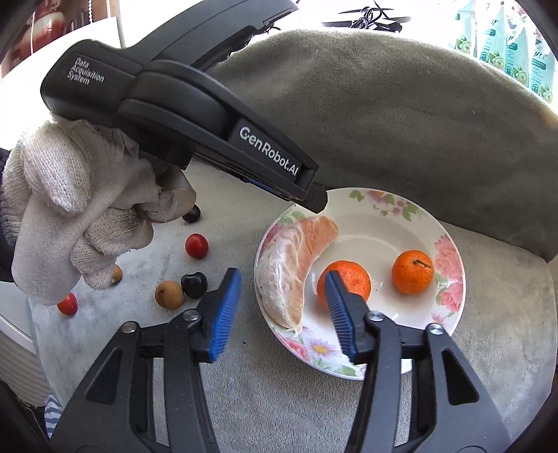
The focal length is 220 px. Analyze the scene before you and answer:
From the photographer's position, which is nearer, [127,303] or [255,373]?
[255,373]

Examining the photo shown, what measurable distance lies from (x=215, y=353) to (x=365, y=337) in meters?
0.055

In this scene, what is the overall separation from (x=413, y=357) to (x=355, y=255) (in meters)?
0.130

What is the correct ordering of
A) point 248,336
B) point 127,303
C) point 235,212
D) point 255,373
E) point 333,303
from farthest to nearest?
point 235,212 > point 127,303 > point 248,336 > point 255,373 > point 333,303

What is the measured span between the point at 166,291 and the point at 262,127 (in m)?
0.159

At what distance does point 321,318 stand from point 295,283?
0.125 ft

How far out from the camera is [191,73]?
46 millimetres

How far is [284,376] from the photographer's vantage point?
0.411 feet

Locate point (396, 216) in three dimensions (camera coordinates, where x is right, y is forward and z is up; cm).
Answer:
(11.6, 19.5, 0.4)

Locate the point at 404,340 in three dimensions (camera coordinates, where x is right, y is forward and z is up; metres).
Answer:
(0.049, 0.065, -0.047)

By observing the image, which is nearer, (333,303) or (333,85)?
(333,303)

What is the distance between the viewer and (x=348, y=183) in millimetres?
247

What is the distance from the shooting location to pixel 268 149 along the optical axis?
7.3 centimetres

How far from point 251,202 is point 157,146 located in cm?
19.3

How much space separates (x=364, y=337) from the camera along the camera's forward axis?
0.067 metres

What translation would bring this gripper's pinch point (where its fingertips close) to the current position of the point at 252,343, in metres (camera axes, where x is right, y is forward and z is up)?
(-0.023, 0.017, -0.060)

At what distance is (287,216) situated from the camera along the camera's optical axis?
201 mm

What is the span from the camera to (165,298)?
0.157 m

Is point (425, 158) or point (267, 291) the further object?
point (425, 158)

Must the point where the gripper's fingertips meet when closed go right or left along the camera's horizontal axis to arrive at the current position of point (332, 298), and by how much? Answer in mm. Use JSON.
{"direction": "right", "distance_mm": 24}

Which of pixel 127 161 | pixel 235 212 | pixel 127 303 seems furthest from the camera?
pixel 235 212

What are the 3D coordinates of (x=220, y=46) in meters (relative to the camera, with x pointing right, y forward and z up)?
(-0.023, 0.061, 0.068)

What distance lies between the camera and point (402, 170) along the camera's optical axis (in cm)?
19.9

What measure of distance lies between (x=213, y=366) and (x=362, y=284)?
0.129 m

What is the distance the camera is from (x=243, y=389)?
4.67 inches

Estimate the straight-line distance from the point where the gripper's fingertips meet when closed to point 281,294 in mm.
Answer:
11

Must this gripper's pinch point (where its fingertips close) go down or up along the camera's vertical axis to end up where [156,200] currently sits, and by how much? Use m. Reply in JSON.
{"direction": "up", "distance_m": 0.045}
